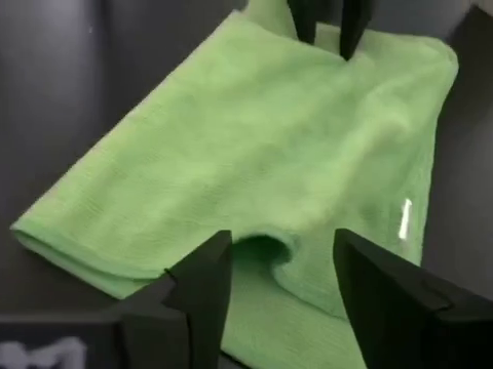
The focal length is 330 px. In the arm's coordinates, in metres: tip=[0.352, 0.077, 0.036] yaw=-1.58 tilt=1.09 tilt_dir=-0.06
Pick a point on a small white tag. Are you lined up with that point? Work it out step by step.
Small white tag: pixel (407, 203)
Spot straight below the gripper: (264, 296)
Error right in the image: about 0.081 m
Error up in the image: about 0.057 m
Image right, in the arm's axes = (cos(yaw), sin(yaw)) = (cos(-1.58), sin(-1.58)) = (-0.009, -1.000)
Image up, in the arm's axes = (-sin(yaw), cos(yaw)) = (1.000, -0.009)
Move = error right * image right + error up * image up = 0.081 * (-0.009, -1.000) + 0.057 * (1.000, -0.009) = (0.056, -0.082) m
New position = tip + move = (0.352, 0.077) + (0.056, -0.082) = (0.408, -0.005) m
Distance to move = sqrt(0.056^2 + (-0.082)^2) = 0.099 m
Lined up (within 0.02 m)? 0.099 >= 0.02, so no
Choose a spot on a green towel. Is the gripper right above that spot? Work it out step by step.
Green towel: pixel (272, 148)
Spot straight below the gripper: (264, 296)
Error right in the image: about 0.005 m
Error up in the image: about 0.085 m
Image right, in the arm's axes = (cos(yaw), sin(yaw)) = (cos(-1.58), sin(-1.58)) = (-0.009, -1.000)
Image up, in the arm's axes = (-sin(yaw), cos(yaw)) = (1.000, -0.009)
Move = error right * image right + error up * image up = 0.005 * (-0.009, -1.000) + 0.085 * (1.000, -0.009) = (0.085, -0.006) m
New position = tip + move = (0.352, 0.077) + (0.085, -0.006) = (0.437, 0.071) m
Distance to move = sqrt(0.085^2 + (-0.006)^2) = 0.085 m
Lined up (within 0.02 m)? 0.085 >= 0.02, so no
